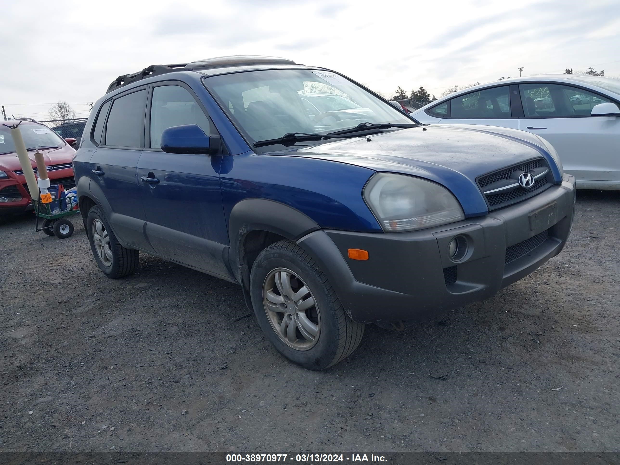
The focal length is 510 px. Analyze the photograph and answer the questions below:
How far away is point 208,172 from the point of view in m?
3.26

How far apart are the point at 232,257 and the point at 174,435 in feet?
3.66

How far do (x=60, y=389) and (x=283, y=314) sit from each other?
1.42 meters

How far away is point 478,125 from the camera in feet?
11.9

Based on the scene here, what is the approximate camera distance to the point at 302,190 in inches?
104

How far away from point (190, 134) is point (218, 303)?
5.18 feet

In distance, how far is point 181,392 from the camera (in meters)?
2.92

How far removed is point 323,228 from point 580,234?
343cm

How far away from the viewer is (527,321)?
3.26 meters

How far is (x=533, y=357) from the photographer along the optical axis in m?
2.85

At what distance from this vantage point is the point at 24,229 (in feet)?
27.6

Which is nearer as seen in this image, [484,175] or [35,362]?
[484,175]

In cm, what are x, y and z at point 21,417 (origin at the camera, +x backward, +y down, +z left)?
(-282, 102, 159)

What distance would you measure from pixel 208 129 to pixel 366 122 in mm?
1102

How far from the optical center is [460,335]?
3.20 metres

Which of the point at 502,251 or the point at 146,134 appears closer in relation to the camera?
the point at 502,251

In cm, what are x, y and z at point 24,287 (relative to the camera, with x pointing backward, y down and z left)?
(-516, 56, 288)

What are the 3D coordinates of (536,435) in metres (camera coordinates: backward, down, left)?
(-2.23, 0.88, -0.98)

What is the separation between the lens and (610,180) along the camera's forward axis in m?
5.59

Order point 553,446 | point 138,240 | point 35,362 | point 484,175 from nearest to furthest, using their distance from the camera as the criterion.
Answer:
point 553,446 → point 484,175 → point 35,362 → point 138,240

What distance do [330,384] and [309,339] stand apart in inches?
10.7

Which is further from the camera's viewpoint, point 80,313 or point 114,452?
point 80,313

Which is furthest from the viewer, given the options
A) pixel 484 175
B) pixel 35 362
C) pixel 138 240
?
pixel 138 240
